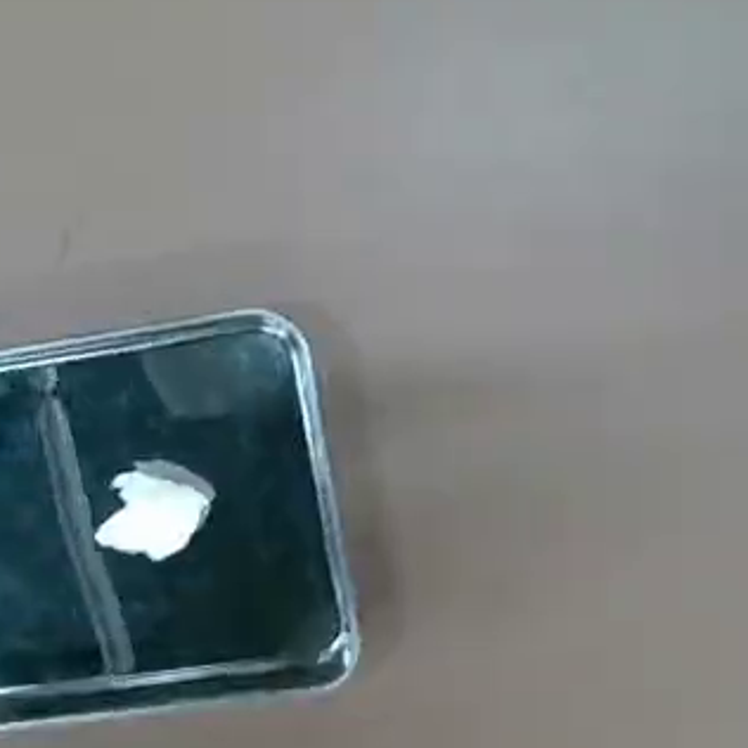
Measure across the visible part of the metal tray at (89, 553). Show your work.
True span: about 20.6 cm
Endpoints: (56, 344), (115, 713)
Apparent span = sqrt((115 - 56)^2 + (713 - 344)^2) = 374 px
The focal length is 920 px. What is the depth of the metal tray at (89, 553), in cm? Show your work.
Depth = focal length * true span / apparent span = 920 * 20.6 / 374 = 50.7 cm
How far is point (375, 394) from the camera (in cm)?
46.7
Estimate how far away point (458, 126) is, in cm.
43.5
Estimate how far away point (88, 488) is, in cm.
48.5
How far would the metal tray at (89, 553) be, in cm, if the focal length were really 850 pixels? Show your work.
Depth = focal length * true span / apparent span = 850 * 20.6 / 374 = 46.8 cm
